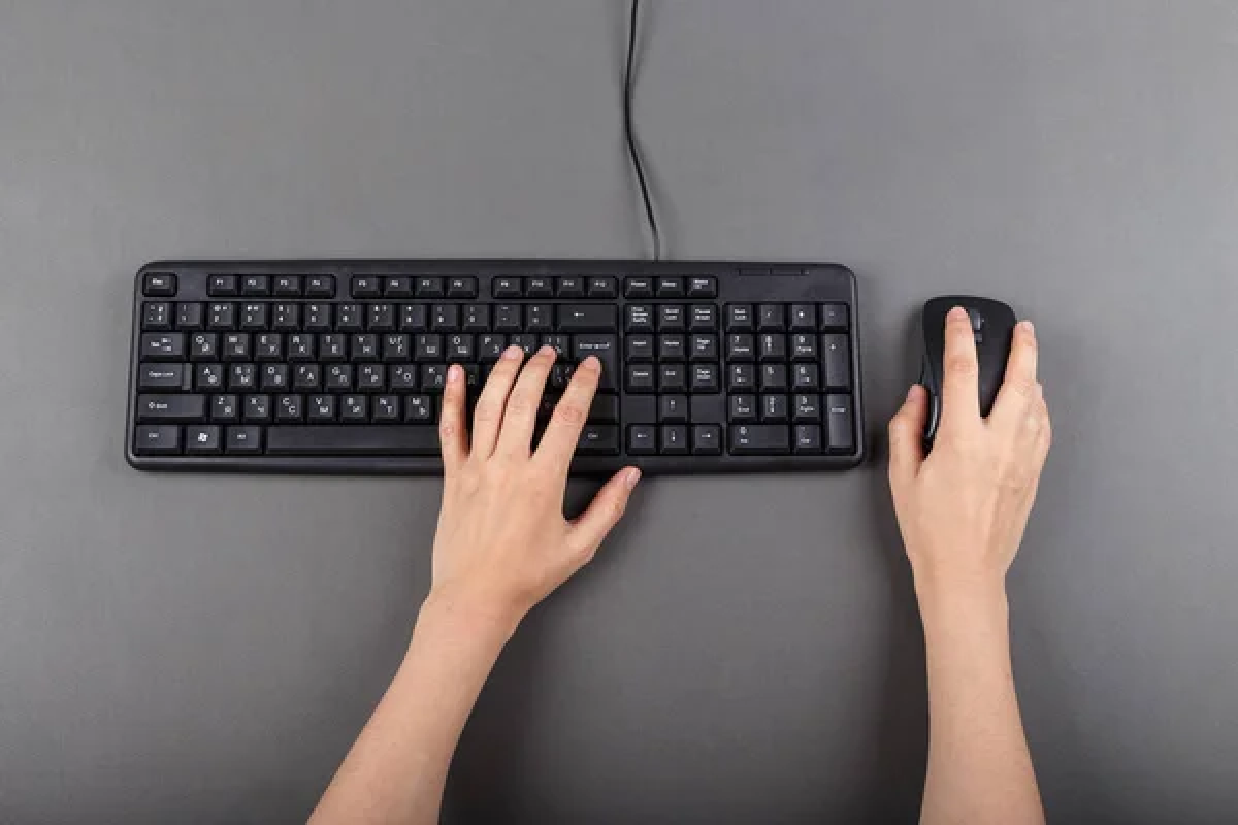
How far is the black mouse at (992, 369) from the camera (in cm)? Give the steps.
Edges: (930, 298), (926, 454)
Actual size ≈ 11.7 cm
Apparent size = sqrt((930 - 926)^2 + (454 - 298)^2) = 156 px
Focal length ≈ 900 px
Distance = focal length * actual size / apparent size = 900 * 11.7 / 156 = 67.5 cm
